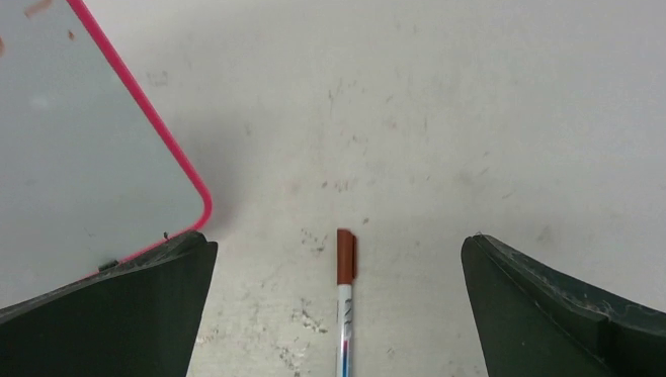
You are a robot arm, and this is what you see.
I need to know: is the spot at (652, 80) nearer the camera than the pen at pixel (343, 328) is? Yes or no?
no
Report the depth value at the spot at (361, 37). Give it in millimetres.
Seen from the camera, the spot at (361, 37) lies at a depth of 420mm.
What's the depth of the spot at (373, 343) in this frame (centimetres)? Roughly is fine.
Measured from the camera, the spot at (373, 343) is 30cm away.
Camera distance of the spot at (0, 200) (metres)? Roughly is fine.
From the viewpoint of this photo, the spot at (0, 200) is 0.28m away.
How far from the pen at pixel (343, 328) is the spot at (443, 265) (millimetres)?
Taking depth into account, the spot at (443, 265) and the pen at pixel (343, 328) are 86mm apart.
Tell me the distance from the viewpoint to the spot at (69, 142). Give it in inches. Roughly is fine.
The range from the camera to the spot at (69, 142) is 11in.
